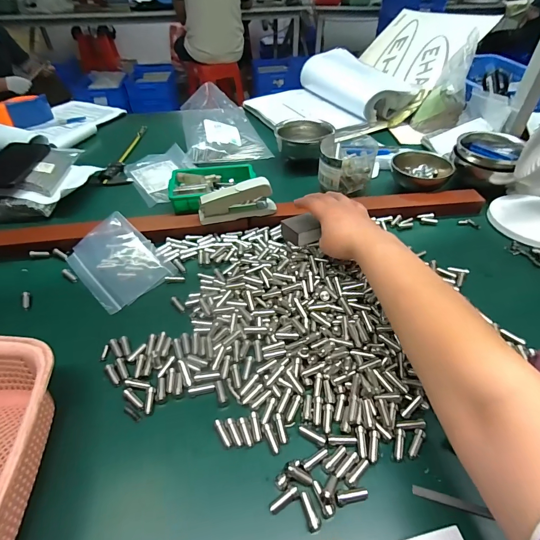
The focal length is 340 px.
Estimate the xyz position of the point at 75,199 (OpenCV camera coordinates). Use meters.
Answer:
(-0.371, -0.135, 0.641)

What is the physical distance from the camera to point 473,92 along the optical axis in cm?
79.0

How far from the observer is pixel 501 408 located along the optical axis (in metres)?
0.215

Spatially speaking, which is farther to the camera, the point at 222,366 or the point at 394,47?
the point at 394,47

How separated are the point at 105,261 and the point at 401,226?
476 mm

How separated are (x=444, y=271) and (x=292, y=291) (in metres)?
0.225

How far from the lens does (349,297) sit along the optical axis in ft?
1.395

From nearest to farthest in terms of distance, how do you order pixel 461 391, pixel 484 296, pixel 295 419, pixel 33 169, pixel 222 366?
pixel 461 391, pixel 295 419, pixel 222 366, pixel 484 296, pixel 33 169

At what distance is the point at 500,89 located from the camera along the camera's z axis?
703 millimetres

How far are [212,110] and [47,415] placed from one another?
0.739 metres

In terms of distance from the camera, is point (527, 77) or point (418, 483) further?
point (527, 77)

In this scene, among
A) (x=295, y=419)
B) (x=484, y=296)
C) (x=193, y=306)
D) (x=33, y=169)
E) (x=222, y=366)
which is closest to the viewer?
(x=295, y=419)

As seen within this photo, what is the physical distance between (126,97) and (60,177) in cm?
219.8

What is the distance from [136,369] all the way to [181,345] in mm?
55

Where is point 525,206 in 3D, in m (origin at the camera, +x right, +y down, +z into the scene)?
(0.440, -0.109, 0.580)

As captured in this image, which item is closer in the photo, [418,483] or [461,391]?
[461,391]

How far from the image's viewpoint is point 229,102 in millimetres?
867

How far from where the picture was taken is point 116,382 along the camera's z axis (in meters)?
0.365

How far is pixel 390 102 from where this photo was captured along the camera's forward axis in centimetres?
88.4

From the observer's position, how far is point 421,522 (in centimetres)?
27.6

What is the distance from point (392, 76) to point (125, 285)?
947 millimetres

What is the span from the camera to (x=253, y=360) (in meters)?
0.381

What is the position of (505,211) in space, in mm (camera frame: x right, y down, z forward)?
(406, -100, 581)
